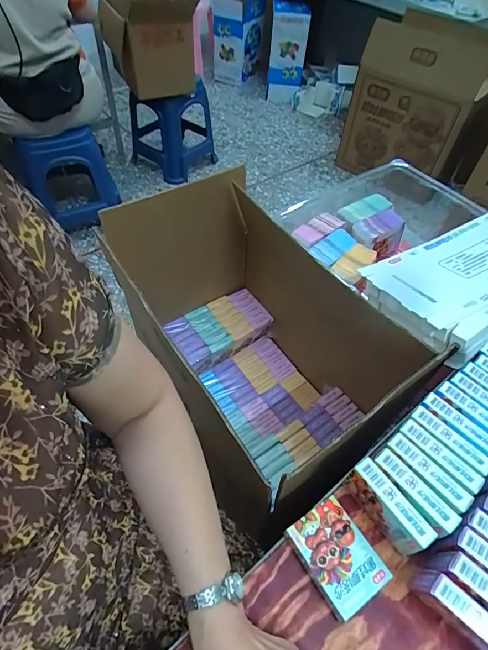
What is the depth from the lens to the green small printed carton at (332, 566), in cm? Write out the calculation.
Opposite edges: (306, 514), (370, 600)
Physical span parallel to the image plane ≈ 11.3 cm
Apparent span = √((370 − 306)² + (600 − 514)²) = 107 px
Focal length ≈ 380 px
Depth = focal length × physical span / apparent span = 380 × 11.3 / 107 = 40.1 cm
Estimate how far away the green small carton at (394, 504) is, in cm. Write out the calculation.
Opposite edges: (354, 468), (425, 549)
Physical span parallel to the image plane ≈ 11.5 cm
Apparent span = √((425 − 354)² + (549 − 468)²) = 108 px
Depth = focal length × physical span / apparent span = 380 × 11.5 / 108 = 40.5 cm
